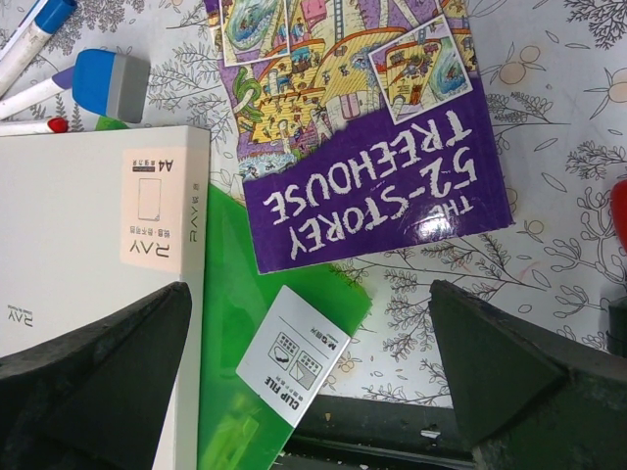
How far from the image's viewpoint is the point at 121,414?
0.096 meters

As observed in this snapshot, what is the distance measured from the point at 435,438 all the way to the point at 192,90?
270mm

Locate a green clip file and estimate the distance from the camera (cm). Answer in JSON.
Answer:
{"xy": [246, 324], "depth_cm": 27.6}

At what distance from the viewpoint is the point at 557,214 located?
0.670 ft

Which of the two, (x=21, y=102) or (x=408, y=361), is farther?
(x=21, y=102)

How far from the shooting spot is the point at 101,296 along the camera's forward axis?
307 millimetres

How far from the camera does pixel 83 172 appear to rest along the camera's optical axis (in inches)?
12.20

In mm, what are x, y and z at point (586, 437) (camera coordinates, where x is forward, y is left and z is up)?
(65, -42, -31)

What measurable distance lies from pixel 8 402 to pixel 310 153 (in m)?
0.182

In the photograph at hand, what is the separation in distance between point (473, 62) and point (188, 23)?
0.188m

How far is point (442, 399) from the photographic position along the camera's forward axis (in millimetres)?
234

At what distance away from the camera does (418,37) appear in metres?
0.202

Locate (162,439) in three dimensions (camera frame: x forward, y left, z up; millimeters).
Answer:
(276, 100, -135)

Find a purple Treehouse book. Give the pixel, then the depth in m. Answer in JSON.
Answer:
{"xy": [362, 177], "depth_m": 0.216}

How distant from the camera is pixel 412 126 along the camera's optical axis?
205 mm

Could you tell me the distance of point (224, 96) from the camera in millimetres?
272

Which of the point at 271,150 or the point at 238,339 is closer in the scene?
the point at 271,150

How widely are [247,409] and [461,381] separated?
18.9cm

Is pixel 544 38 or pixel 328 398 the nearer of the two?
pixel 544 38
